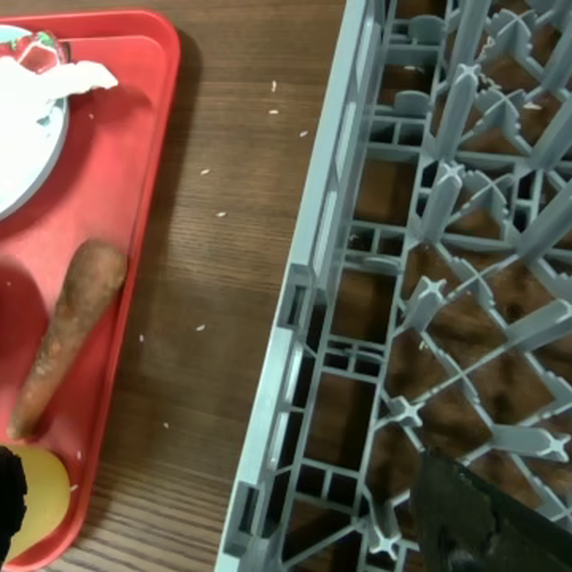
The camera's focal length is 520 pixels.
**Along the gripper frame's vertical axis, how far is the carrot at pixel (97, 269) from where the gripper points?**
The gripper should go 57 mm down.

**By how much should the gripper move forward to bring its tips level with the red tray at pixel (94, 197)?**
304 mm.

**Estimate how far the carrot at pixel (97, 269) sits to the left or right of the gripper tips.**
From here, 76 mm to the left.

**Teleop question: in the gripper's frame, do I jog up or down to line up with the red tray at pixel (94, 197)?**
Move down.

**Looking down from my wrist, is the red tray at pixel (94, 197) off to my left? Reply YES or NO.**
YES.

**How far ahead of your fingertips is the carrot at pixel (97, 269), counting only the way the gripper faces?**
Roughly 233 mm ahead of the tips.

